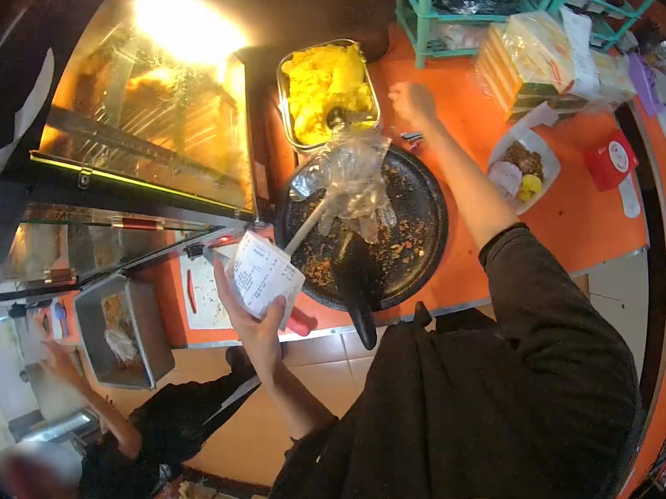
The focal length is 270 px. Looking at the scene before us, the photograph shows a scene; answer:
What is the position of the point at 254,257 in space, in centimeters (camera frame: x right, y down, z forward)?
(-9.4, 1.0, 31.7)

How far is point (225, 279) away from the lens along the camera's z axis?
0.313 m

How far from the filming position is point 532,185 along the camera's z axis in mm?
468

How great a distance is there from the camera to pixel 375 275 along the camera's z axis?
54.2 centimetres

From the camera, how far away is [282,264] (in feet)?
1.093

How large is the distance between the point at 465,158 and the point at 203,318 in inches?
28.35

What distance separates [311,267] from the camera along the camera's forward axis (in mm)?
566

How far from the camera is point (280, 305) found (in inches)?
12.72

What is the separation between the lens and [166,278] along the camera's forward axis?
0.709 metres

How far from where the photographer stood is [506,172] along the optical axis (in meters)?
0.466

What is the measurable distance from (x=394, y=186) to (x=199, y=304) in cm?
58.4

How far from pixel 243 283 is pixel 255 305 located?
1.20 inches

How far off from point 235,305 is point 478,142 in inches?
23.00

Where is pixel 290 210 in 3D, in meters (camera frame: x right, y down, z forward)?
(-0.090, -0.083, 0.567)

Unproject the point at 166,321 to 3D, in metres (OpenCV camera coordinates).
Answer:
(-0.504, 0.207, 0.689)

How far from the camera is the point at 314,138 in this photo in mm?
564
